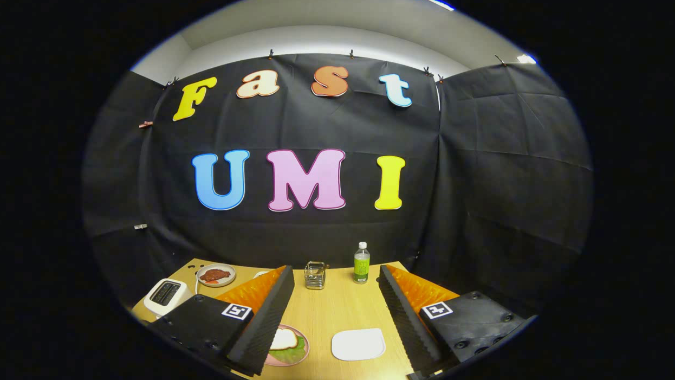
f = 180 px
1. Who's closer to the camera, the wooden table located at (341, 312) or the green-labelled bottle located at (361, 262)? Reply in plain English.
Comparing how far the wooden table located at (341, 312) and the green-labelled bottle located at (361, 262) are from the camera, the nearer is the wooden table.
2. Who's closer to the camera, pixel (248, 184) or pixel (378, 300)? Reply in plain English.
Comparing how far pixel (248, 184) and pixel (378, 300) are from the camera, the nearer is pixel (378, 300).
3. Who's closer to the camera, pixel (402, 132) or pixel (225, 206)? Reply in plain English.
Comparing how far pixel (402, 132) and pixel (225, 206) are from the camera, the nearer is pixel (225, 206).
